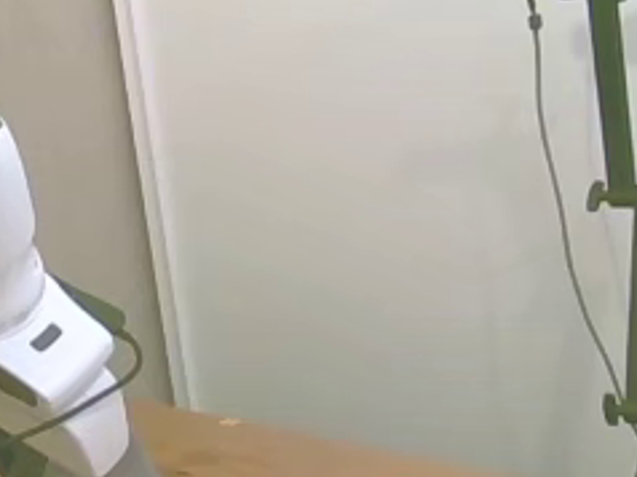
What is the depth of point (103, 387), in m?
0.666
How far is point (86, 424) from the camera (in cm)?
65.7
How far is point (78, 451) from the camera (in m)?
0.672
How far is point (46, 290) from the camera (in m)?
0.664
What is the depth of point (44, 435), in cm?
69.7
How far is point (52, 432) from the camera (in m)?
0.687
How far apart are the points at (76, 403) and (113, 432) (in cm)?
4.2
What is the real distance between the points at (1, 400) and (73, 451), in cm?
6.2
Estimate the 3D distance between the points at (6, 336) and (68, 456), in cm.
10.4
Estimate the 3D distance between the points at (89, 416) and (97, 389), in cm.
1.8
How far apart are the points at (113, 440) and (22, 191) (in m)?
0.183
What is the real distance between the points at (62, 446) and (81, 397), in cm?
5.2
